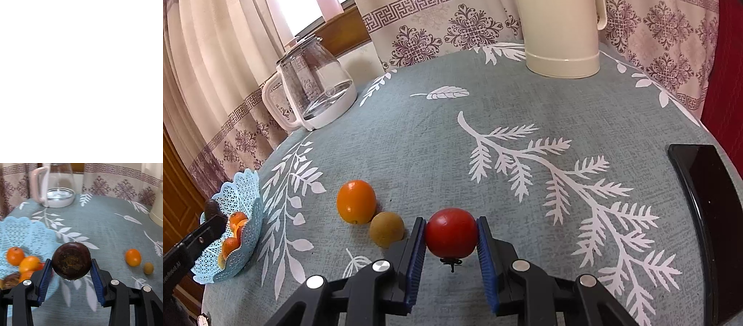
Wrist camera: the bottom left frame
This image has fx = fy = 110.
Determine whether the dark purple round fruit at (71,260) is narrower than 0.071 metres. yes
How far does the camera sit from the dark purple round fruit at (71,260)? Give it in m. From the viewpoint of this photo, the dark purple round fruit at (71,260) is 0.109 metres away.
